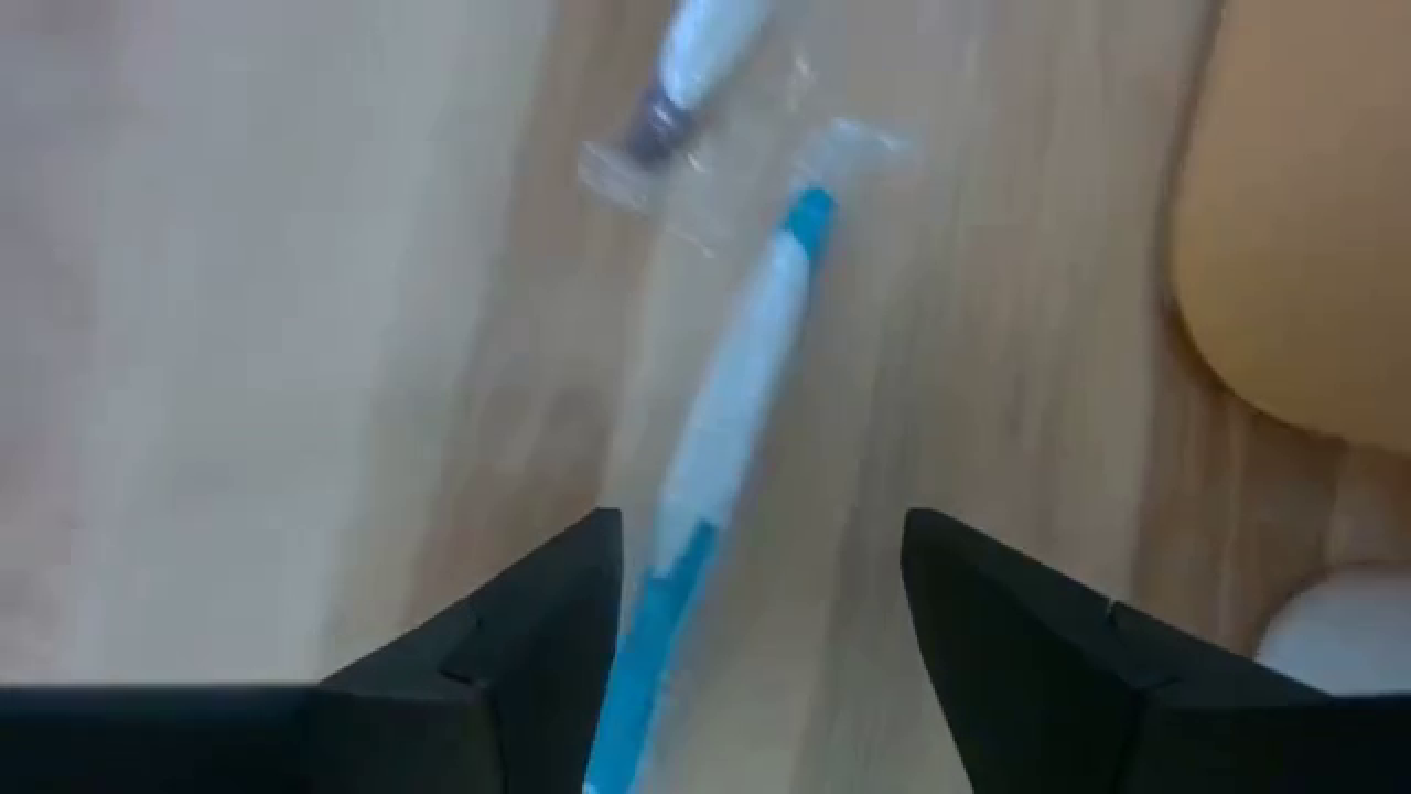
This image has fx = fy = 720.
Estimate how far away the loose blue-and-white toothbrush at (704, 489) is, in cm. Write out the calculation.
Physical span ≈ 1.2 cm
Endpoints: (667, 476), (737, 501)
Apparent span = sqrt((737 - 667)^2 + (501 - 476)^2) = 74 px
Distance = focal length * physical span / apparent span = 720 * 1.2 / 74 = 11.7 cm
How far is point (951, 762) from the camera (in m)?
0.120
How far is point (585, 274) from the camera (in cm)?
11.8
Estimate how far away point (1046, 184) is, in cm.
11.8
